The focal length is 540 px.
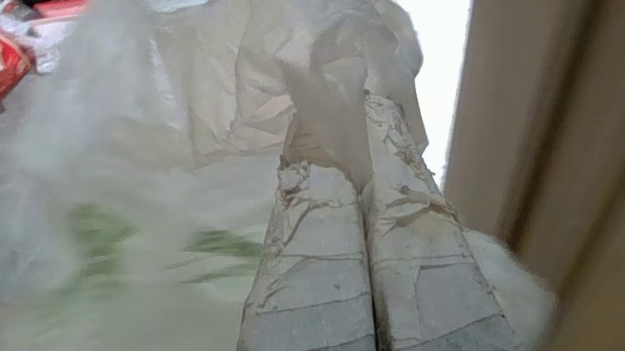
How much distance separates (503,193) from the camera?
0.401 m

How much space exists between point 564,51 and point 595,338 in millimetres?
225

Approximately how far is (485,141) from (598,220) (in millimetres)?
139

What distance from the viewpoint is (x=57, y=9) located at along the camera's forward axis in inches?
55.06

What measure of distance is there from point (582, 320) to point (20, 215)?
1.006 m

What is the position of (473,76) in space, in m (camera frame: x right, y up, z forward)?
(0.139, 0.085, 0.461)

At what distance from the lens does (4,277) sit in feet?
3.118

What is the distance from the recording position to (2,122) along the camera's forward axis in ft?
4.032

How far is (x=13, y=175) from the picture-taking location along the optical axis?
3.658ft

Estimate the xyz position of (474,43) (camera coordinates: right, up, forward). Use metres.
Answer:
(0.139, 0.114, 0.459)

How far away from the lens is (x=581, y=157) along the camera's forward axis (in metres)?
0.303

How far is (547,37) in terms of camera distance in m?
0.308

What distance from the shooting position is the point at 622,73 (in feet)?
0.840

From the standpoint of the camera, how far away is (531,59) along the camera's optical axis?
33.3 cm

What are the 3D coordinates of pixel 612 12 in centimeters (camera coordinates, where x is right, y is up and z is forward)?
(14.2, 7.7, 25.2)
